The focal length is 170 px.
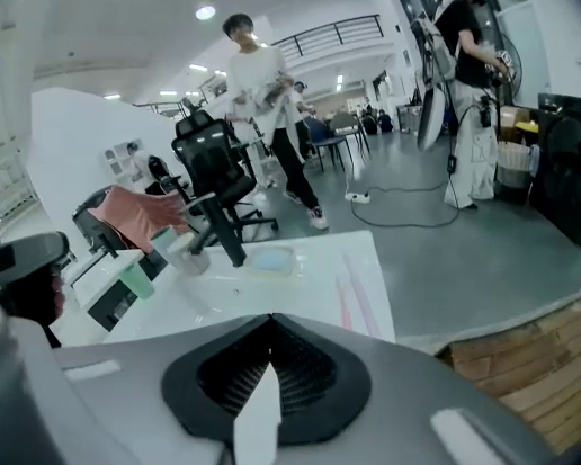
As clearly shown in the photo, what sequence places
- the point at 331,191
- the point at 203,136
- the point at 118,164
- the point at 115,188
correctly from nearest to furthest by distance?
the point at 115,188, the point at 203,136, the point at 331,191, the point at 118,164

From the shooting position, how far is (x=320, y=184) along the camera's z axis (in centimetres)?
208.3

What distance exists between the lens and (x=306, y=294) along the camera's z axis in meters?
0.281

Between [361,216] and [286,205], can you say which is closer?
[361,216]

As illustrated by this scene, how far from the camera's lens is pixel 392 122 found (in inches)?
165.83

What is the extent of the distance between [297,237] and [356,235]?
95.3cm

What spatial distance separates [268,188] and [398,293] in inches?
86.75

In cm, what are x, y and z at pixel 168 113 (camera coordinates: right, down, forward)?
(-444.7, -450.0, 461.3)

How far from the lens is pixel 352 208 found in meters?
1.404

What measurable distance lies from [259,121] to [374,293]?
126.0cm

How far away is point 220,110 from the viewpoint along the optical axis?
499.6 cm

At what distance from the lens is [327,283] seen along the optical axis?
0.935 ft

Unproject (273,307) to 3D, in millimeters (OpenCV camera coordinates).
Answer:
(-29, 133, 286)

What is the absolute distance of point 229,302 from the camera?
0.324 meters

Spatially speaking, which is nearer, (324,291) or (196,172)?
(324,291)

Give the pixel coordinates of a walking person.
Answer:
[266,96]

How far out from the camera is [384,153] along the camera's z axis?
2.502 m

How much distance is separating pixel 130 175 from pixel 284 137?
3.370 m
